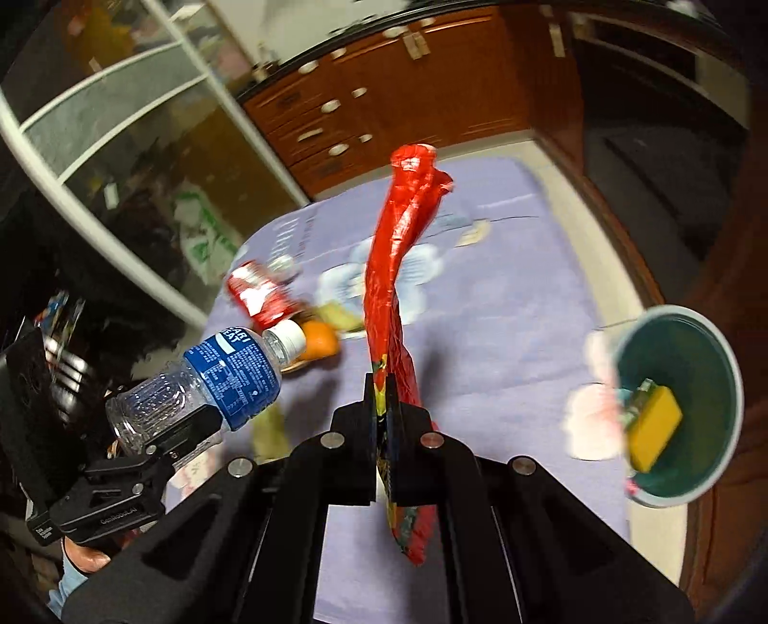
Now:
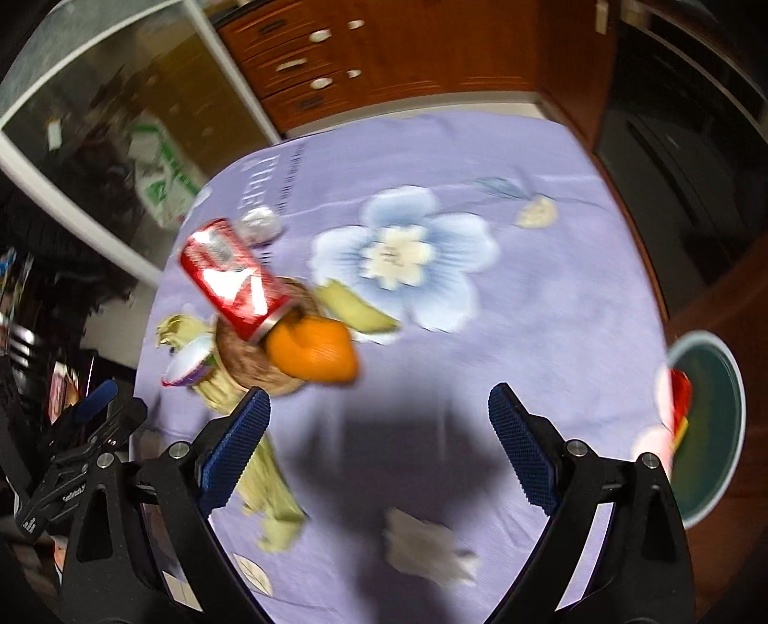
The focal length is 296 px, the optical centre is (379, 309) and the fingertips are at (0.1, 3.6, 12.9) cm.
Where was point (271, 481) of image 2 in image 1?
[279, 437]
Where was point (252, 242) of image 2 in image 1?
[276, 280]
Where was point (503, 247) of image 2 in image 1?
[446, 263]
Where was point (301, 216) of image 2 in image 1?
[313, 261]
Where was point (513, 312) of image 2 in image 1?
[452, 306]
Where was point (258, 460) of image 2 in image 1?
[272, 422]
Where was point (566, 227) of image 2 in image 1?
[498, 239]
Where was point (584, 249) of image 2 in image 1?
[514, 253]
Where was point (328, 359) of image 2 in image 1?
[317, 345]
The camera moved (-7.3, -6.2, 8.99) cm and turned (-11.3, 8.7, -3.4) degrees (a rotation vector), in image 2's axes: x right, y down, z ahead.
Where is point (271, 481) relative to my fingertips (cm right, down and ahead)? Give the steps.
In image 1: (279, 437)
Lens distortion: too large to triangulate
Estimated depth ≈ 19.9 cm
Right of the camera ≈ -8.7 cm
Down from the camera ≈ 13.9 cm
Offset = (right, down, depth) - fingertips = (-8.7, 13.9, 19.9) - (0.1, 3.6, 12.9) = (-8.8, 10.3, 7.0) cm
Between the fingers? no
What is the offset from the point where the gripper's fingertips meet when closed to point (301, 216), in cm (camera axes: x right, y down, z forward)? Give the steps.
In image 1: (313, 261)
Lens distortion: small
Without the rotation = (313, 261) rotated by (11.3, -8.7, 3.4) degrees = (264, 188)
Parallax in x = 264 - 301 = -37 px
Pixels from centre = 264 - 379 = -115 px
Depth = (focal length × move right - pixels from centre × move ahead) / parallax = (296 × (-7.3) - (-115) × 8.99) / (-37) = (-2160.8 - (-1033.85)) / (-37) = -1126.95 / (-37) = 30.5 cm
Right of the camera ≈ -8.5 cm
Down from the camera ≈ -10.2 cm
Offset = (right, down, depth) - fingertips = (-8.5, -10.2, 30.5) - (0.1, 3.6, 12.9) = (-8.6, -13.8, 17.6) cm
Between the fingers? no
